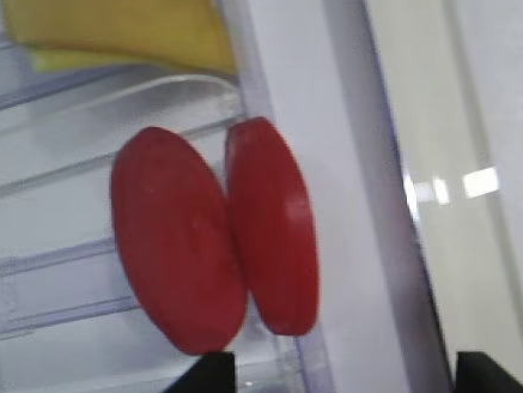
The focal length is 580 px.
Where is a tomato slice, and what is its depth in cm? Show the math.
Position in the image: (268, 201)
Edges: (252, 118), (295, 335)
Size in the image = sqrt((295 - 252)**2 + (335 - 118)**2) = 221 px
Physical size ~ 7.6 cm
Distance = focal length * physical size / size in the image = 580 * 7.6 / 221 = 19.9 cm
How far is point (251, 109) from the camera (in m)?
0.261
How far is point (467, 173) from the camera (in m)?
0.238
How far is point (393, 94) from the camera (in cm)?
24.5
